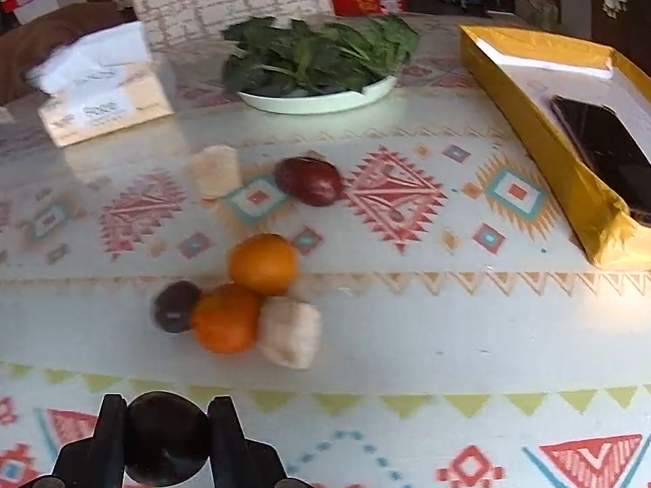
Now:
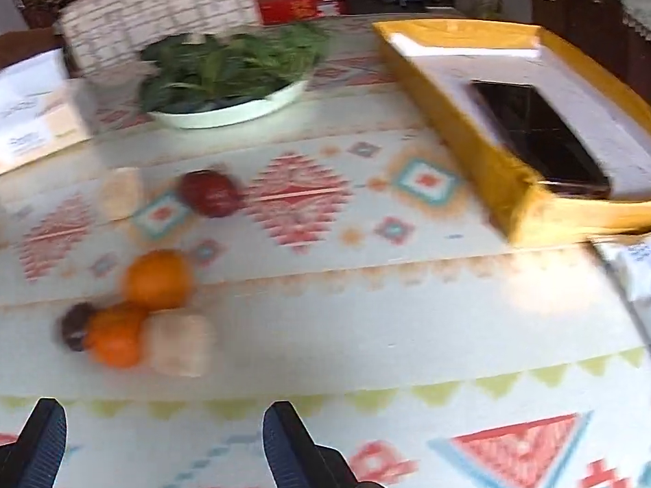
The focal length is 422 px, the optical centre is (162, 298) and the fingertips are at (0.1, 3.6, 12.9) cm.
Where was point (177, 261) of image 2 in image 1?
[287, 247]
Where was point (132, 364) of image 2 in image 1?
[235, 351]
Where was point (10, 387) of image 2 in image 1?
[93, 365]
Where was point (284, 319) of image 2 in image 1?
[388, 317]
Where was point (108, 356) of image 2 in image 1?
[208, 340]
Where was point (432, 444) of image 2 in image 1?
[520, 452]
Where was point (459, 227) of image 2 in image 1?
[548, 242]
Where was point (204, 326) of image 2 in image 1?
[313, 317]
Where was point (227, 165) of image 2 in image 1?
[321, 154]
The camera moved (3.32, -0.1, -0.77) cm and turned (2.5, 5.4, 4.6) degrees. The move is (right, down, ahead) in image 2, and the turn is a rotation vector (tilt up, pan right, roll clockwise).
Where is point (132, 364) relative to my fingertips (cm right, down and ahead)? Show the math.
Same point in image 1: (235, 351)
Lens distortion: small
Corrected for the turn = (235, 351) rotated by (-2.5, -5.4, -4.6) degrees = (200, 365)
Shift in x = 200 − 132 = 68 px
Pixels from centre = 200 − 162 = 38 px
Depth = (focal length × move right − pixels from centre × move ahead) ÷ shift = (422 × 3.32 − 38 × (-0.77)) ÷ 68 = (1401.04 − (-29.26)) ÷ 68 = 1430.3 ÷ 68 = 21.0 cm
Right of the camera = (x − centre x) × depth ÷ focal length = (132 − 162) × 21.0 ÷ 422 = -1.5 cm
Down from the camera = (y − centre y) × depth ÷ focal length = (364 − 298) × 21.0 ÷ 422 = 3.3 cm
From the fingertips = (right, down, depth) − fingertips = (-1.5, 3.3, 21.0) − (0.1, 3.6, 12.9) = (-1.6, -0.3, 8.1) cm
Is that point where the fingertips would close? no
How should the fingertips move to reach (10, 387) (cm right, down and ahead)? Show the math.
Same point in image 1: (93, 365)
Lens distortion: too large to triangulate
Depth by eye ≈ 23.5 cm
Right of the camera ≈ -9.0 cm
Down from the camera ≈ 5.3 cm
From the fingertips = (right, down, depth) − fingertips = (-9.0, 5.3, 23.5) − (0.1, 3.6, 12.9) = (-9.1, 1.7, 10.6) cm
Is that point where the fingertips would close? no
